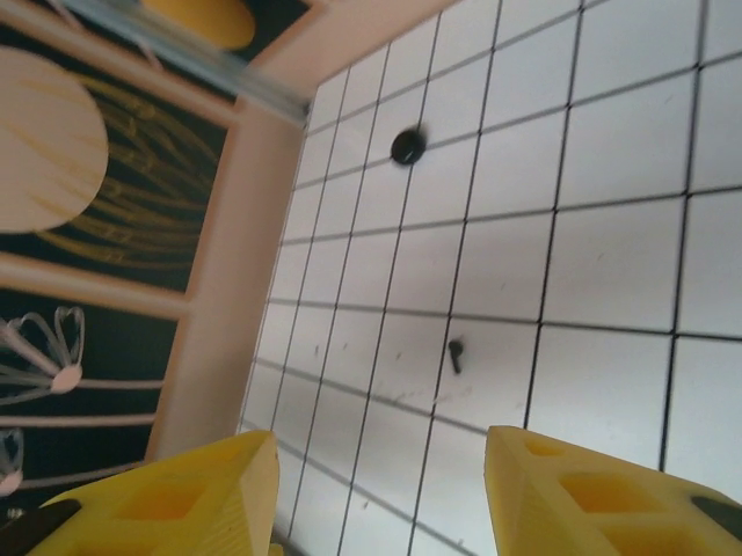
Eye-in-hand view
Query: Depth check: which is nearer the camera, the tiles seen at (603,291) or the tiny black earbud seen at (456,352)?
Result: It's the tiles.
